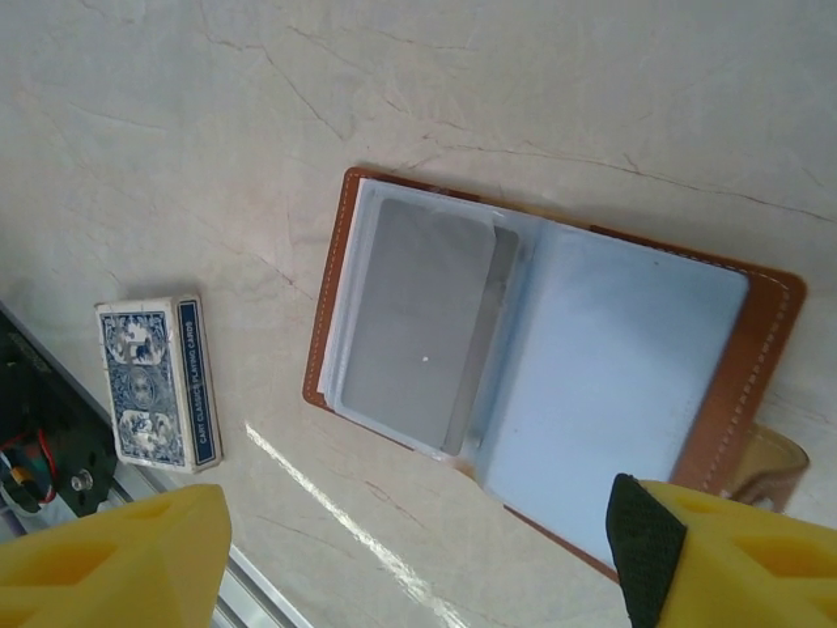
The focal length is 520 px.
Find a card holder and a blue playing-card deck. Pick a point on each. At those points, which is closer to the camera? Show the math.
Card holder: at (746, 355), depth ≈ 13.3 cm
Blue playing-card deck: at (154, 380), depth ≈ 26.2 cm
Compare the depths: 13.3 < 26.2
Closer to the camera: card holder
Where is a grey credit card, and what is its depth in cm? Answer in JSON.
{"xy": [412, 321], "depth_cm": 19.1}
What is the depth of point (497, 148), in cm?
18.0
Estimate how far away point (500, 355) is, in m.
0.177
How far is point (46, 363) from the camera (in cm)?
34.7
